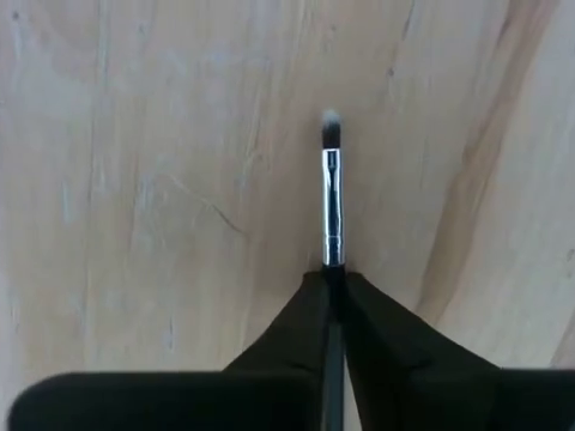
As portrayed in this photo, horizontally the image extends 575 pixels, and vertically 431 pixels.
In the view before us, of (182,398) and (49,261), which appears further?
(49,261)

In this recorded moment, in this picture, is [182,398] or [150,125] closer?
[182,398]

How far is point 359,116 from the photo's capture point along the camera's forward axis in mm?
69

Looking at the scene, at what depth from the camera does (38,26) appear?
6.5 cm

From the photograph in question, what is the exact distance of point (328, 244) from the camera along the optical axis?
0.074 metres

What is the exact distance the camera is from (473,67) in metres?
0.066

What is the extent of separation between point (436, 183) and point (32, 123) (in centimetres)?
7.4

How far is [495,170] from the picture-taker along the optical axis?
0.234 feet

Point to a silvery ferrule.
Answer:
[330, 216]

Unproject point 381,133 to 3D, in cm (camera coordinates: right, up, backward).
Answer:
(1.7, 1.5, -7.0)

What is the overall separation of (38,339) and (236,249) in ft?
0.166

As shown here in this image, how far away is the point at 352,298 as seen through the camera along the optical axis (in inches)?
3.00

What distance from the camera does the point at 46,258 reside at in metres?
0.080

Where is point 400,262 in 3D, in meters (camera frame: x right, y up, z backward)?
(0.023, -0.010, -0.078)

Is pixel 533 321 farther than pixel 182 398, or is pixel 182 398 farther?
pixel 533 321

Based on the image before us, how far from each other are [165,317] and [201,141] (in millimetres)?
39

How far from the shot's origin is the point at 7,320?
85 millimetres

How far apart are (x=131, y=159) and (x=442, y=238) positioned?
0.201 ft
